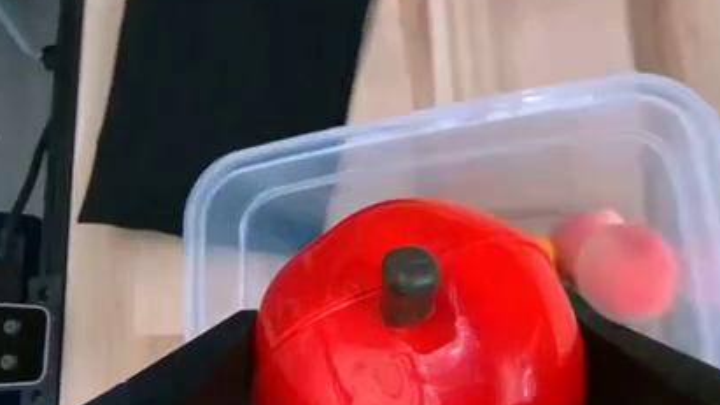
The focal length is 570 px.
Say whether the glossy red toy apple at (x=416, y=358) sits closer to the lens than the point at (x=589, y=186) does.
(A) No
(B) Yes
(B)
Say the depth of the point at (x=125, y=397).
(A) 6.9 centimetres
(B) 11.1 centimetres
(A)
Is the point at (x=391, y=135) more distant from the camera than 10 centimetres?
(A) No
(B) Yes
(B)
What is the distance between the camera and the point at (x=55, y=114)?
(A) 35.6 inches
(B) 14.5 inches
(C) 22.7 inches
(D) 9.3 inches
(B)
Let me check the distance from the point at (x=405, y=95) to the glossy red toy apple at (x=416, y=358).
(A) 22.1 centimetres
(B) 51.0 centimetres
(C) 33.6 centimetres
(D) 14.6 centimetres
(A)
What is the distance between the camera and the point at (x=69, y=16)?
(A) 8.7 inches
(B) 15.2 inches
(B)
